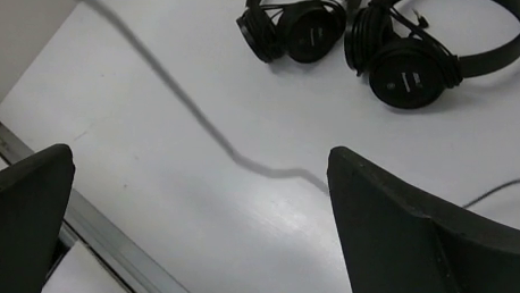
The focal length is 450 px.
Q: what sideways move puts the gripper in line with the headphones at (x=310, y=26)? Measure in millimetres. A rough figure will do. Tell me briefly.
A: 109 mm to the right.
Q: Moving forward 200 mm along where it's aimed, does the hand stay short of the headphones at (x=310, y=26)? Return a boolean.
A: true
